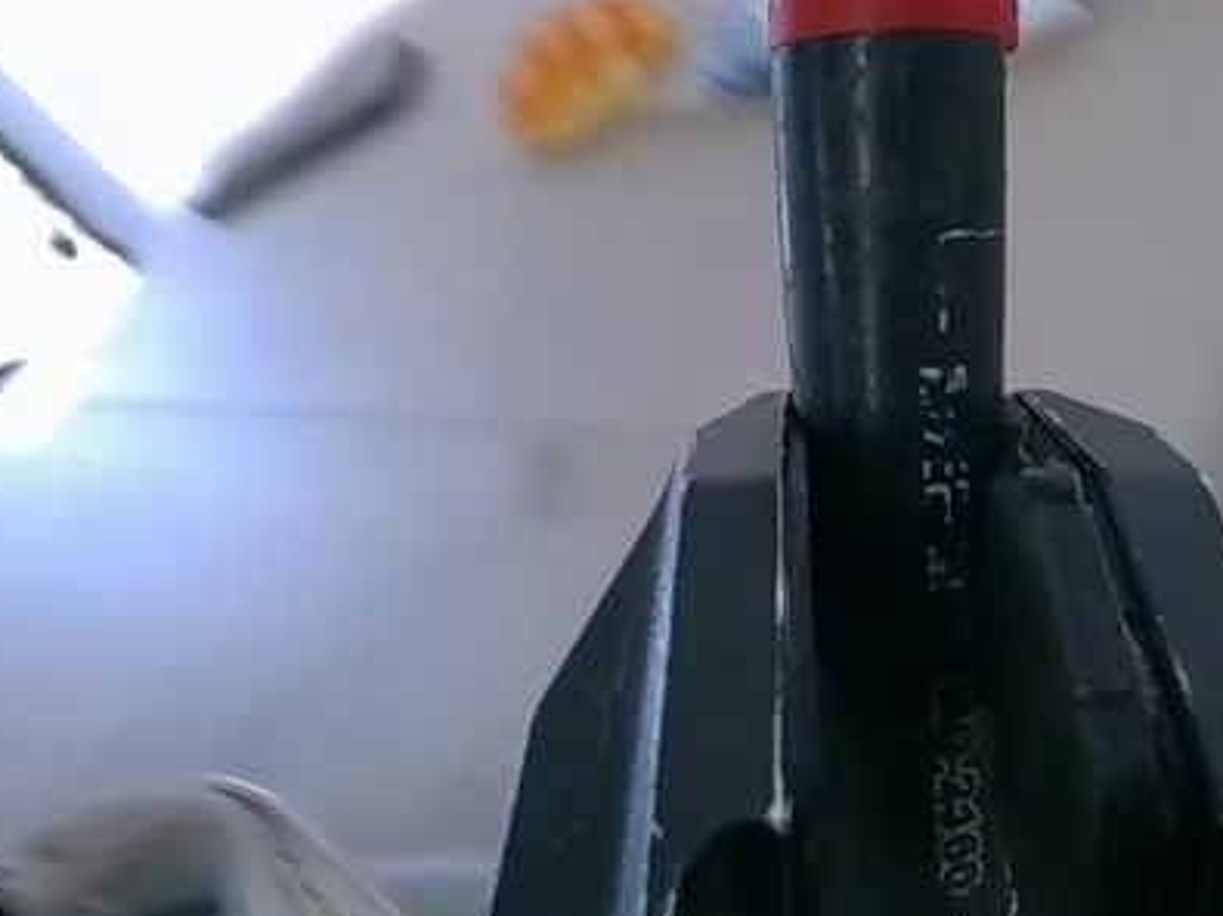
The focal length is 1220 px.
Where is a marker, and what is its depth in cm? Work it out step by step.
Pixel: (890, 1)
Endpoints: (791, 328), (1002, 325)
Size in the image = √((1002 - 791)² + (328 - 325)²) = 211 px
Real size ≈ 1.5 cm
Distance from the camera = focal length × real size / size in the image = 1220 × 1.5 / 211 = 8.7 cm
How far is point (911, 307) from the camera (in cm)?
8.3
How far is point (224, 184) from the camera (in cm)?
92.9
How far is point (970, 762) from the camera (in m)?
0.084
